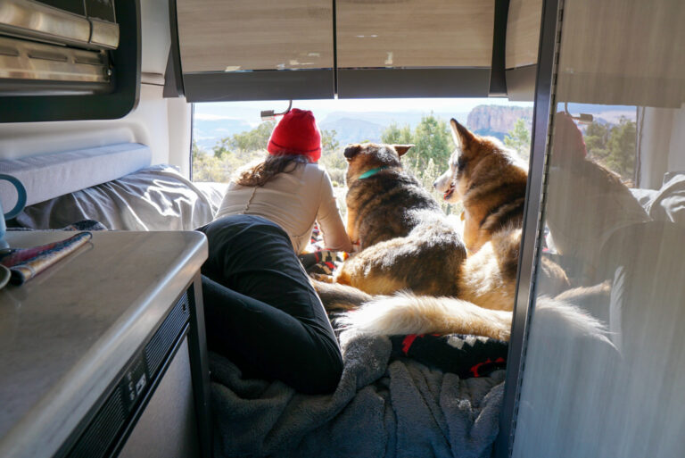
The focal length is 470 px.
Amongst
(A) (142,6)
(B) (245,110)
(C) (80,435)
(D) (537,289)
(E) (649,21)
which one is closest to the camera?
(C) (80,435)

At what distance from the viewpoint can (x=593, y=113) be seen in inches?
25.7

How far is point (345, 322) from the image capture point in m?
1.26

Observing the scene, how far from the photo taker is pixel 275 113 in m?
2.53

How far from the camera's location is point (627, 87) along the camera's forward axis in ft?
1.92

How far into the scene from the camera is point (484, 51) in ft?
7.37

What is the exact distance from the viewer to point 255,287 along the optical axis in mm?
1131

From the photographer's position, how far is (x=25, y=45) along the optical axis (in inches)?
28.0

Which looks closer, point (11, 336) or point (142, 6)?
point (11, 336)

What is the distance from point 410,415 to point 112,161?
4.99ft

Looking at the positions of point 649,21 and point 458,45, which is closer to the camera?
point 649,21

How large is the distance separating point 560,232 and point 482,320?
1.66 ft

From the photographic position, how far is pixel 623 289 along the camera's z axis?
600 mm

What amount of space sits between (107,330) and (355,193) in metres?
1.74

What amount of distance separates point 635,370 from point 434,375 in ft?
1.87

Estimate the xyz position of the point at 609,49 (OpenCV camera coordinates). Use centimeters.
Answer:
(36, -24, 62)

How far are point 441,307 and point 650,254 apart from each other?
0.70 metres

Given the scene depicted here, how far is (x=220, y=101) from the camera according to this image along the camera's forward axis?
2359 millimetres

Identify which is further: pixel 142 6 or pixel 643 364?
pixel 142 6

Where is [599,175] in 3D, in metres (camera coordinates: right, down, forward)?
(0.36, -0.07, 0.65)

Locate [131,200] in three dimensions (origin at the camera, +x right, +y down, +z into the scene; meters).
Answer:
(-0.79, -0.11, 1.75)

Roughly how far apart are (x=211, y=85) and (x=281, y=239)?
4.50ft

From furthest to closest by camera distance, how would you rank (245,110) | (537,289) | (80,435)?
(245,110)
(537,289)
(80,435)
